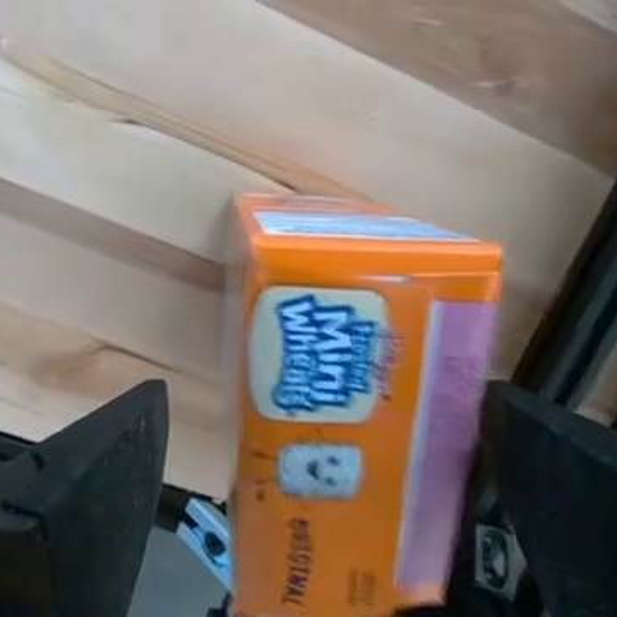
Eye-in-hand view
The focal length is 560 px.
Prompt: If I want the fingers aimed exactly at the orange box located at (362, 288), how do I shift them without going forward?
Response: right: 0.3 centimeters and up: 2.8 centimeters

